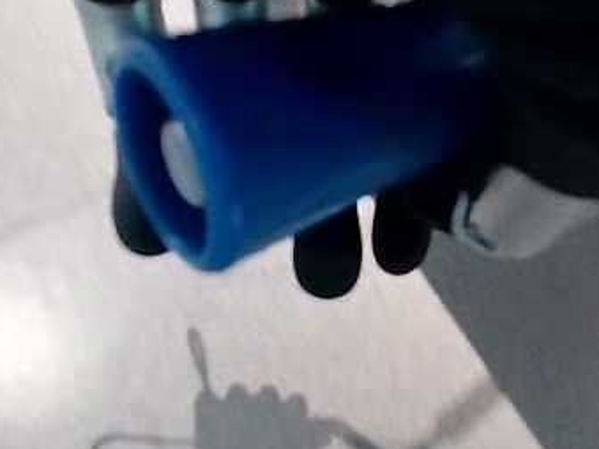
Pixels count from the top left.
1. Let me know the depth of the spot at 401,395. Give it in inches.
16.7 in.
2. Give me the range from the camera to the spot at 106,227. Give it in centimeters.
Approximately 42.9 cm.
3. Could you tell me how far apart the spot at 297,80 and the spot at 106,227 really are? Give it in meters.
roughly 0.372 m
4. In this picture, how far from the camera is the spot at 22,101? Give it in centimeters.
It's about 46.3 cm away.
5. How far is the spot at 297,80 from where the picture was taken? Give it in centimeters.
Somewhere near 8.7 cm.
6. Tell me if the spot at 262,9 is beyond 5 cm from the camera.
yes
